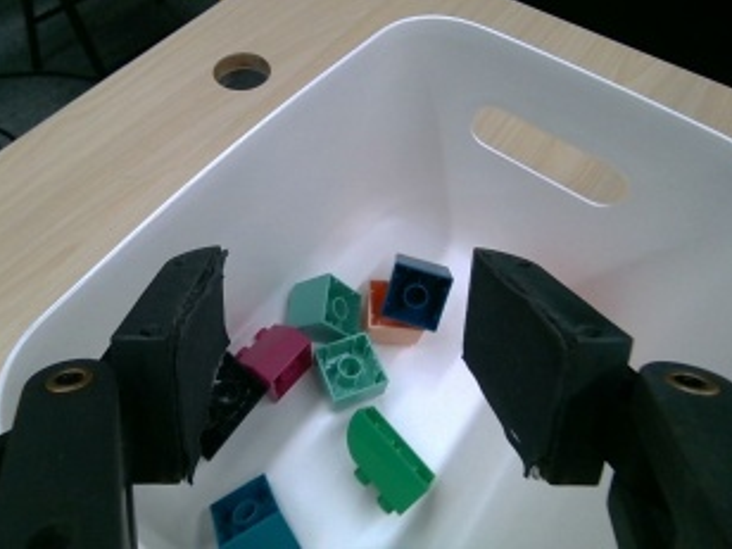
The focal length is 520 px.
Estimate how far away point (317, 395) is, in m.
0.293
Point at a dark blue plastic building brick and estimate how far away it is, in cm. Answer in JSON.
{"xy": [421, 281], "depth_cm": 27.6}
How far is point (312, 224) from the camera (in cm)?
29.9
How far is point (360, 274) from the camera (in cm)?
33.3
